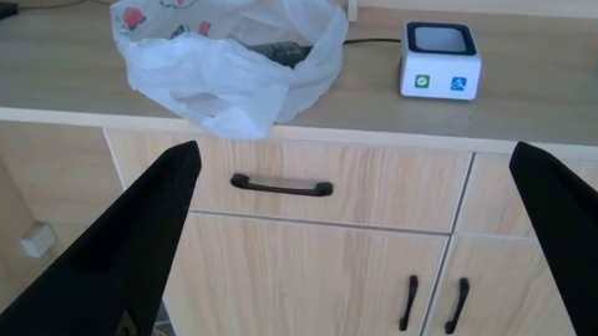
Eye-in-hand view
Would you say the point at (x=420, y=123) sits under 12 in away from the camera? no
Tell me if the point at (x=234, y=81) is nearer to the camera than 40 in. yes
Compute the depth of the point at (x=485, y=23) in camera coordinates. 29.6 in
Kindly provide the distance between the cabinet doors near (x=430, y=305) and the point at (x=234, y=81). 17.1 in
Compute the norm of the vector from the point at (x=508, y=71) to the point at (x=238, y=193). 16.5 in
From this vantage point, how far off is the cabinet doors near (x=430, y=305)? 23.9 in
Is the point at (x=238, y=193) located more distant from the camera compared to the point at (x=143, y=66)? yes
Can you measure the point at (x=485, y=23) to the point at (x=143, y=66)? 24.5 in
